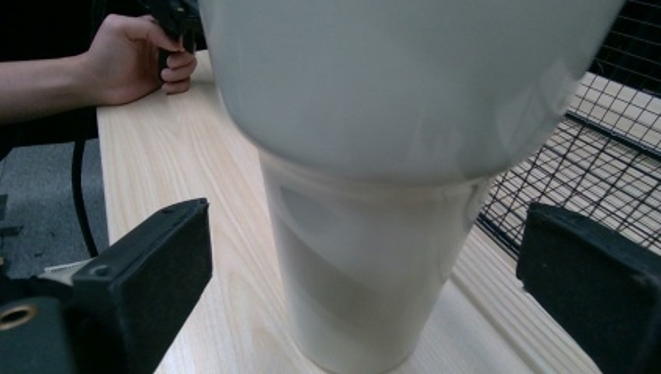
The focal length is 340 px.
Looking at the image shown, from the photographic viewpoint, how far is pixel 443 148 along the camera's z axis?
0.067 metres

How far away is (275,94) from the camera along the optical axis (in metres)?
0.067

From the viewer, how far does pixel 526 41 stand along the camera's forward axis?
5.5cm

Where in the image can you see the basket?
[608,156]

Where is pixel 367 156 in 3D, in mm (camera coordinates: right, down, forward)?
(7, -6, 68)

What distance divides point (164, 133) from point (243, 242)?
0.561ft

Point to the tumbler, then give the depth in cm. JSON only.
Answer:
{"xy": [374, 194], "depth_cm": 8.1}

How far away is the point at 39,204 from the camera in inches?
45.22

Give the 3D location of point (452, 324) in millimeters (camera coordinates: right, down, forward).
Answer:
(71, 80, 195)

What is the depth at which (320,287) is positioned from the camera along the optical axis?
0.123 meters

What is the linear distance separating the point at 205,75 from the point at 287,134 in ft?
1.378

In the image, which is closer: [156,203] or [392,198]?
[392,198]

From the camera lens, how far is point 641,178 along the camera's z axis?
0.293 metres

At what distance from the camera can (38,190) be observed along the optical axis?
1201 millimetres

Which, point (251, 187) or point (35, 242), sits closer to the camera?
point (251, 187)

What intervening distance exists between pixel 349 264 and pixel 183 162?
0.800ft

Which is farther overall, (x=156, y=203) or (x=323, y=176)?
(x=156, y=203)

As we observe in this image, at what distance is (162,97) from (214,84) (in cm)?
6.2

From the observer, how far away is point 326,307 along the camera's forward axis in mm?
131
